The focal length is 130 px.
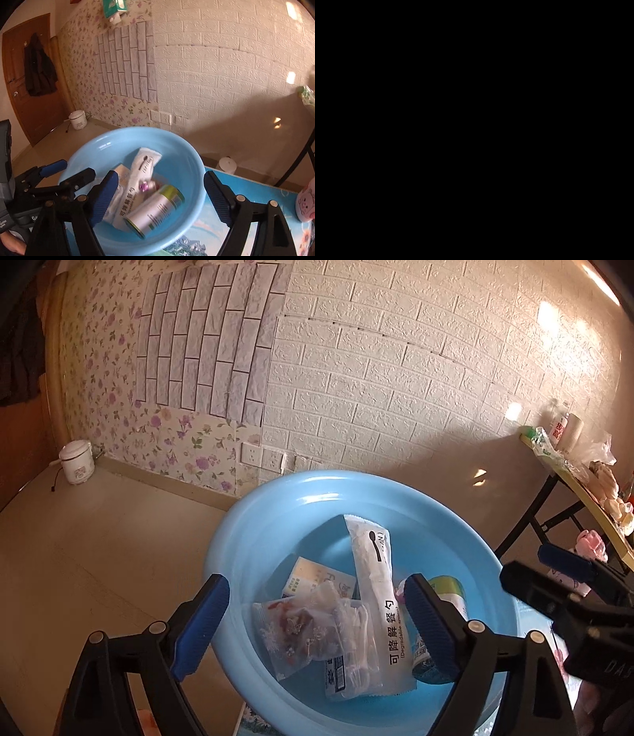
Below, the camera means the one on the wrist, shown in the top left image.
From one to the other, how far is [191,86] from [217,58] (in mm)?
235

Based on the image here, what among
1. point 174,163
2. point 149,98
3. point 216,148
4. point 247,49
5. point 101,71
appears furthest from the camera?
point 101,71

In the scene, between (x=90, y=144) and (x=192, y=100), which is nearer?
(x=90, y=144)

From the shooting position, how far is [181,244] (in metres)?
0.149

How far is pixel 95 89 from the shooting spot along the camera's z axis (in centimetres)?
123.8

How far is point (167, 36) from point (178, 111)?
506 mm

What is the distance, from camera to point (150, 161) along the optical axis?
0.249m

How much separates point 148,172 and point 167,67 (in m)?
0.682

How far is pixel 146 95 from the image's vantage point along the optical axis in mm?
936

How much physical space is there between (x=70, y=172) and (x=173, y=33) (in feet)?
2.554

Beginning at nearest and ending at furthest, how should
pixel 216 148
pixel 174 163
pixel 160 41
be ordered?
pixel 174 163, pixel 160 41, pixel 216 148

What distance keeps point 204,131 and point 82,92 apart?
4.961ft

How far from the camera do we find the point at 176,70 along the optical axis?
71.2 centimetres

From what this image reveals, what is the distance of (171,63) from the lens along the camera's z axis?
70.5 cm

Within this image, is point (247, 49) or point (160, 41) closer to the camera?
point (247, 49)

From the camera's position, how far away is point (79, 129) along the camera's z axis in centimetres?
153.4

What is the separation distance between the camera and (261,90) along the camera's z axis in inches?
19.31

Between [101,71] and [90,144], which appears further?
[101,71]

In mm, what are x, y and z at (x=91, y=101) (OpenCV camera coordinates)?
(-798, -334, 1401)

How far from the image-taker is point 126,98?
1062 mm

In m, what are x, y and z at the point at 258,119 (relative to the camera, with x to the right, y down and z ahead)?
(0.580, -0.062, 0.576)

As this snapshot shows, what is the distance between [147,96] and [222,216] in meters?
0.927

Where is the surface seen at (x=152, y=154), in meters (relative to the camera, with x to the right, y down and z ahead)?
(-0.010, 0.056, 0.265)
